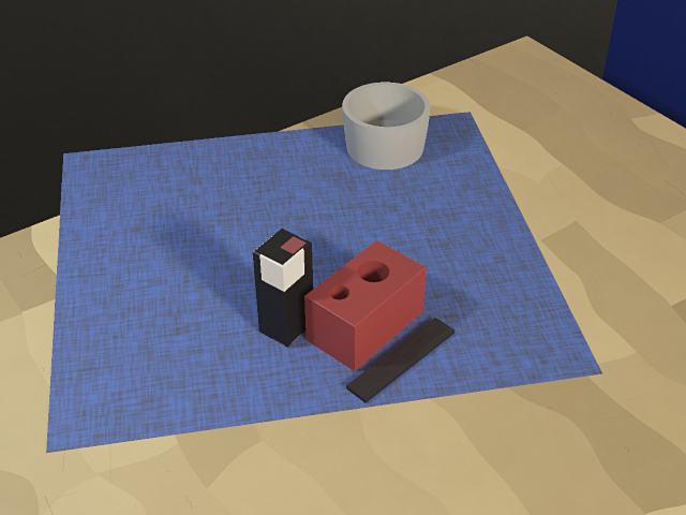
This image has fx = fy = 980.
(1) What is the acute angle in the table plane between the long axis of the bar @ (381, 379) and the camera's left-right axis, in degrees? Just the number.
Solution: 45
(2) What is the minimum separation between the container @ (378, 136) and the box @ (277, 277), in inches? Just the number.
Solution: 6.8
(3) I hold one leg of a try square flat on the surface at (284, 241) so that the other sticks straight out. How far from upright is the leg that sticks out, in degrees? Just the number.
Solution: 0
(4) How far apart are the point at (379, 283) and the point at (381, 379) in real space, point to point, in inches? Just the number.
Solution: 2.4
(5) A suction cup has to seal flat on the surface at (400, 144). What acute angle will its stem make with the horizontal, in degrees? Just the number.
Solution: 4
